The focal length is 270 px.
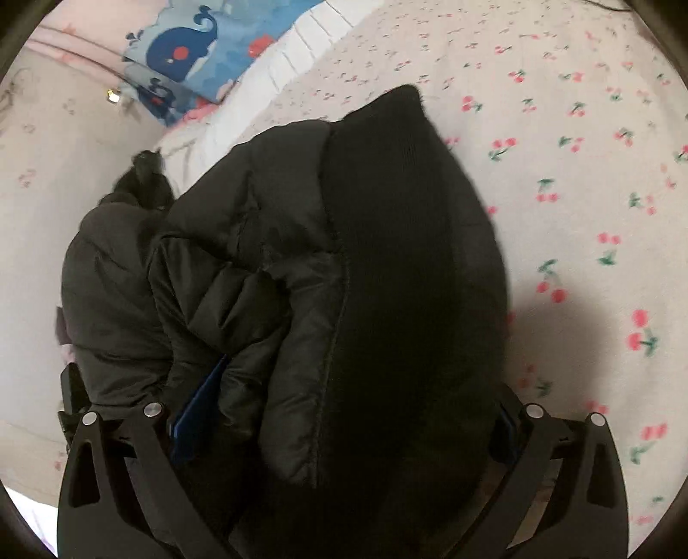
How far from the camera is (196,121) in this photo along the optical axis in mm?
737

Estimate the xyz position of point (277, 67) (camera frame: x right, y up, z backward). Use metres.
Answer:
(-0.142, 0.462, -0.429)

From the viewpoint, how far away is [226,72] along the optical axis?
64.8 cm

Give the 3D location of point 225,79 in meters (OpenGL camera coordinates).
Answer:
(-0.412, 0.707, -0.671)

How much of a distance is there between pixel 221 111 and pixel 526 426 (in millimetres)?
835

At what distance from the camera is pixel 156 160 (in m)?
0.683

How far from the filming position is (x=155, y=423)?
54mm

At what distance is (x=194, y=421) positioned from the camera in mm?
68

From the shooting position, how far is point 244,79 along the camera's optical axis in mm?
532

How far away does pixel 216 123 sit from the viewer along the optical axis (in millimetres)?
587

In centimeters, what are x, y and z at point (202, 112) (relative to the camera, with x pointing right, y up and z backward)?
(-51.6, 61.8, -73.9)

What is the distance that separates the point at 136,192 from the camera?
62.8 cm

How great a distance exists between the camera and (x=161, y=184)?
2.195 feet
